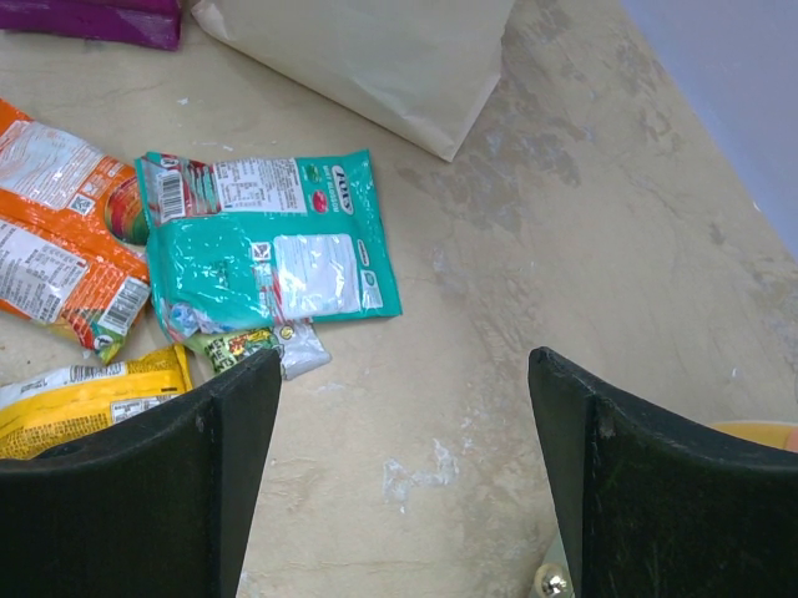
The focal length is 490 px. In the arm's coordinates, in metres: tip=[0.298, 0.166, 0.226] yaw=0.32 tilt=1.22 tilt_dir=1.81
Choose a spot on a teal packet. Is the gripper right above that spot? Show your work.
Teal packet: at (262, 242)
Where the gripper would land: (342, 420)
Error right in the picture ~ -0.063 m
Error up in the picture ~ 0.116 m
Picture right, in the arm's axes = (cos(yaw), sin(yaw)) = (cos(0.32), sin(0.32)) = (0.949, 0.315)
Picture up, in the arm's axes = (-sin(yaw), cos(yaw)) = (-0.315, 0.949)
Move = error right * picture right + error up * picture up = -0.063 * (0.949, 0.315) + 0.116 * (-0.315, 0.949) = (-0.096, 0.090) m
Goal = tip + move = (0.298, 0.166) + (-0.096, 0.090) = (0.202, 0.256) m
Distance to move = sqrt((-0.096)**2 + 0.090**2) = 0.132 m
Lined up (within 0.02 m)? 0.132 >= 0.02, so no
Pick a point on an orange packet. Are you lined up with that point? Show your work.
Orange packet: at (70, 277)
Where the gripper would land: (342, 420)
Error right in the picture ~ -0.178 m
Error up in the picture ~ 0.081 m
Picture right, in the arm's axes = (cos(yaw), sin(yaw)) = (cos(0.32), sin(0.32)) = (0.949, 0.315)
Picture up, in the arm's axes = (-sin(yaw), cos(yaw)) = (-0.315, 0.949)
Move = error right * picture right + error up * picture up = -0.178 * (0.949, 0.315) + 0.081 * (-0.315, 0.949) = (-0.194, 0.021) m
Goal = tip + move = (0.298, 0.166) + (-0.194, 0.021) = (0.104, 0.187) m
Distance to move = sqrt((-0.194)**2 + 0.021**2) = 0.195 m
Lined up (within 0.02 m)? 0.195 >= 0.02, so no
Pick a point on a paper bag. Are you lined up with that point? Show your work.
Paper bag: at (414, 65)
Where the gripper would land: (342, 420)
Error right in the picture ~ 0.033 m
Error up in the picture ~ 0.240 m
Picture right, in the arm's axes = (cos(yaw), sin(yaw)) = (cos(0.32), sin(0.32)) = (0.949, 0.315)
Picture up, in the arm's axes = (-sin(yaw), cos(yaw)) = (-0.315, 0.949)
Move = error right * picture right + error up * picture up = 0.033 * (0.949, 0.315) + 0.240 * (-0.315, 0.949) = (-0.044, 0.238) m
Goal = tip + move = (0.298, 0.166) + (-0.044, 0.238) = (0.254, 0.404) m
Distance to move = sqrt((-0.044)**2 + 0.238**2) = 0.242 m
Lined up (within 0.02 m)? 0.242 >= 0.02, so no
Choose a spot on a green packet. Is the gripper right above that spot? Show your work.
Green packet: at (301, 349)
Where the gripper would land: (342, 420)
Error right in the picture ~ -0.032 m
Error up in the picture ~ 0.049 m
Picture right, in the arm's axes = (cos(yaw), sin(yaw)) = (cos(0.32), sin(0.32)) = (0.949, 0.315)
Picture up, in the arm's axes = (-sin(yaw), cos(yaw)) = (-0.315, 0.949)
Move = error right * picture right + error up * picture up = -0.032 * (0.949, 0.315) + 0.049 * (-0.315, 0.949) = (-0.046, 0.036) m
Goal = tip + move = (0.298, 0.166) + (-0.046, 0.036) = (0.252, 0.202) m
Distance to move = sqrt((-0.046)**2 + 0.036**2) = 0.058 m
Lined up (within 0.02 m)? 0.058 >= 0.02, so no
